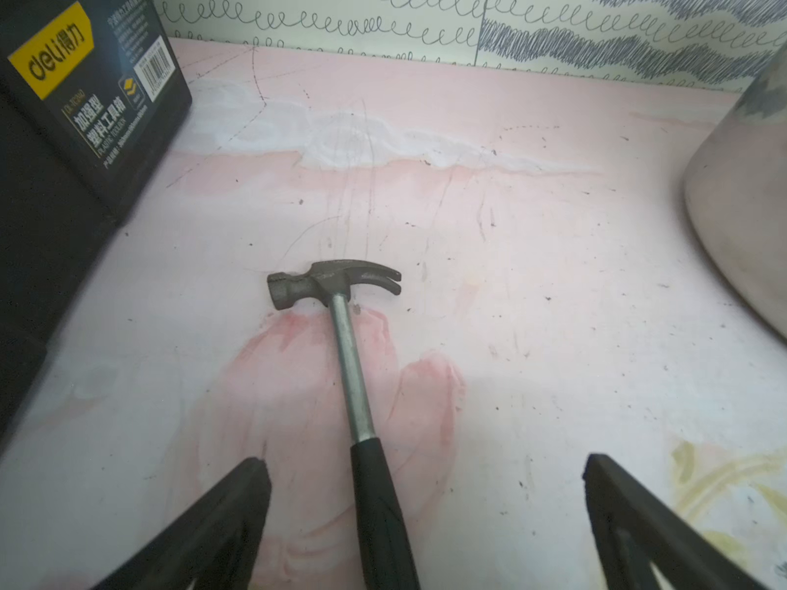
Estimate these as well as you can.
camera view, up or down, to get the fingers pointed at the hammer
up

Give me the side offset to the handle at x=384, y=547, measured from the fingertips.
left by 1.4 cm

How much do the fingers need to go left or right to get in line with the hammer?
left by 5.0 cm

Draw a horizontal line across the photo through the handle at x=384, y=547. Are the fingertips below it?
no

